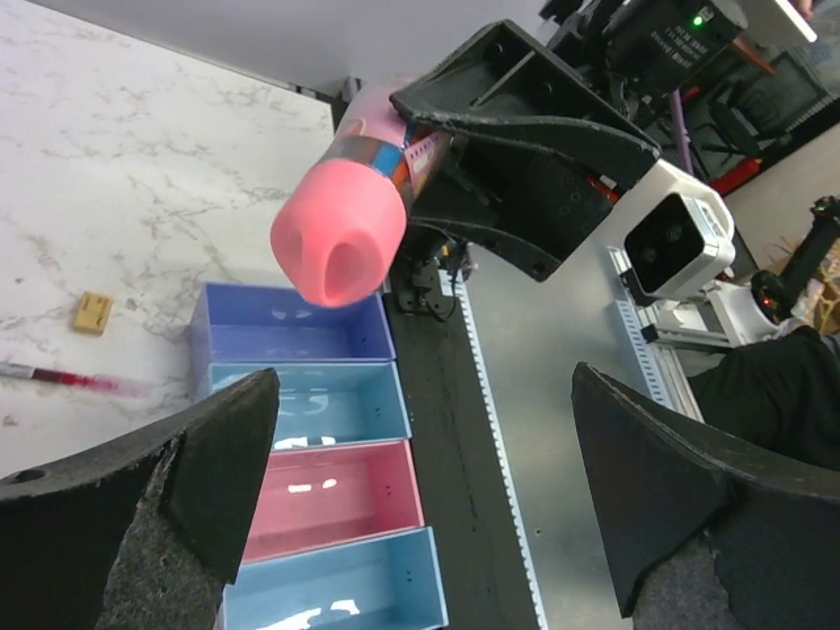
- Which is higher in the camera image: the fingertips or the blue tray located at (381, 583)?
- In the camera image, the fingertips appear higher than the blue tray located at (381, 583).
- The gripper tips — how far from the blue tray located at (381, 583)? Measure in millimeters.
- Estimated at 376 millimeters.
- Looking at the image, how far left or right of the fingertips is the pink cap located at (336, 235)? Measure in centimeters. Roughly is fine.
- Estimate: 3 centimeters to the left.
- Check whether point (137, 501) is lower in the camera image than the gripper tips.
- Yes.
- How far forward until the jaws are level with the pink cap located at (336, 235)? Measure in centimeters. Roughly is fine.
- Around 4 centimeters forward.
